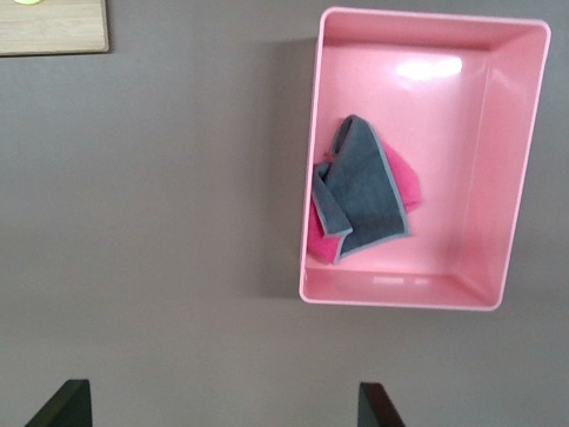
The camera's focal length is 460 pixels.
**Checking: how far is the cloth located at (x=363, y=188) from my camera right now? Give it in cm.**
About 58.9 cm.

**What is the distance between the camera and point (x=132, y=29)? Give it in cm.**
About 55.3 cm from the camera.

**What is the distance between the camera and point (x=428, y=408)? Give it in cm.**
It's 67.9 cm away.

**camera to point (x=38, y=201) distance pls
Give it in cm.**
Approximately 58.4 cm.

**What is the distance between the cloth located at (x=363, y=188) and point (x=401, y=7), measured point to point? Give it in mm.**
Looks like 225 mm.

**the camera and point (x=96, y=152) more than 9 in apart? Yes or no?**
Yes

